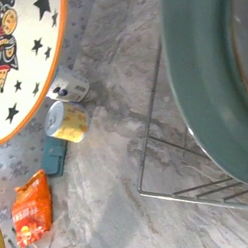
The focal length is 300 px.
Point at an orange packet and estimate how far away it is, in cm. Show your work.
Position in the image: (31, 207)
Endpoints: (30, 178), (34, 242)
Span in the image = sqrt((34 - 30)^2 + (242 - 178)^2) = 64 px
True span ≈ 13.6 cm
Depth = focal length * true span / span in the image = 300 * 13.6 / 64 = 63.8 cm
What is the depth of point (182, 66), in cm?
19.1
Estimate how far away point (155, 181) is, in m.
0.457
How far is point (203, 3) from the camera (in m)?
0.200
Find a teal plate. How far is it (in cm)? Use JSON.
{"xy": [208, 77], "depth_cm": 19.7}
